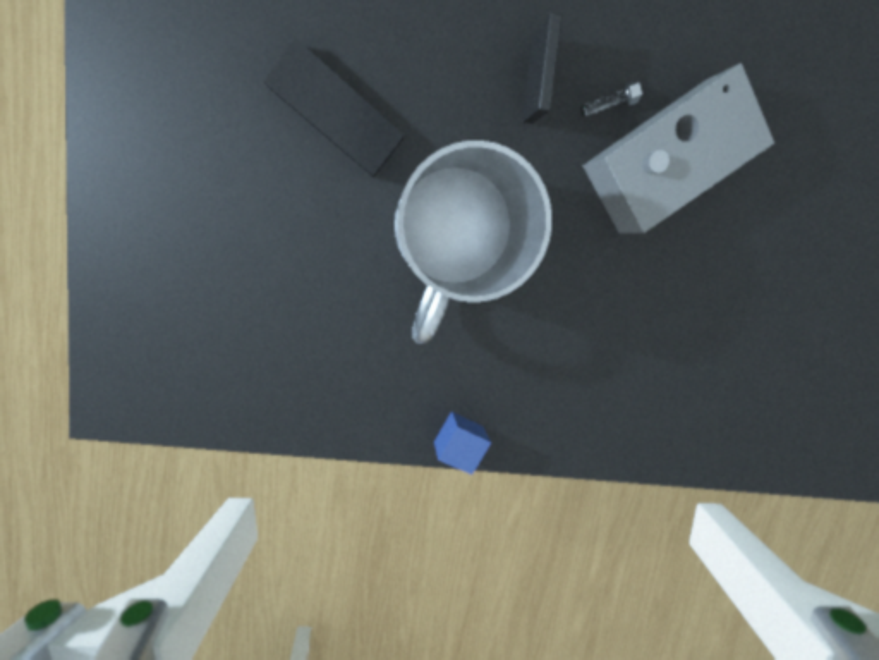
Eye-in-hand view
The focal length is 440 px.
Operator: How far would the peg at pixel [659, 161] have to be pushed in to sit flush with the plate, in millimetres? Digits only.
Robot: 8
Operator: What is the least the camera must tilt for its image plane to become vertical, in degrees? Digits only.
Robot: 76
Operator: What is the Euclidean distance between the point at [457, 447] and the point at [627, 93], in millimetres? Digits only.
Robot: 269
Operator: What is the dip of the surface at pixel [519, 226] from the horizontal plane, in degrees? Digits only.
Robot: 90
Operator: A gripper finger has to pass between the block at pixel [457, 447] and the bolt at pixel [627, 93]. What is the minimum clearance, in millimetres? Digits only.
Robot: 230
